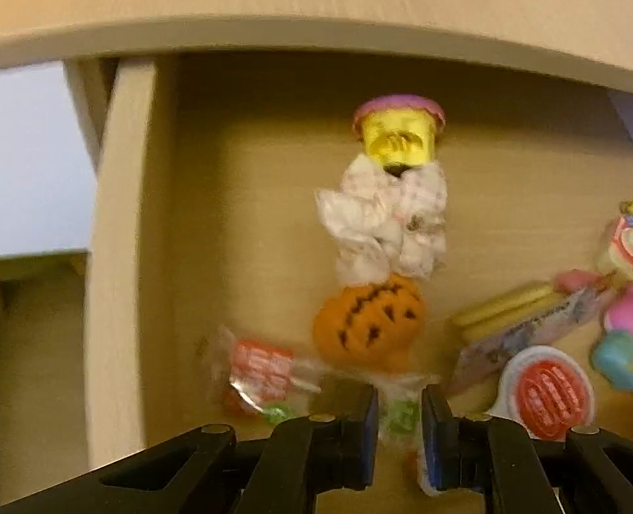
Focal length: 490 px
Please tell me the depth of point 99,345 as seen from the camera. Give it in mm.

130 mm

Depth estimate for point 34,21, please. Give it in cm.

13.9 cm

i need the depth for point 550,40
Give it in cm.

18.5 cm

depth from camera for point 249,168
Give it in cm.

26.8 cm

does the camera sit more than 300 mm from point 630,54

no

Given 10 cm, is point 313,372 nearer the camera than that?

no

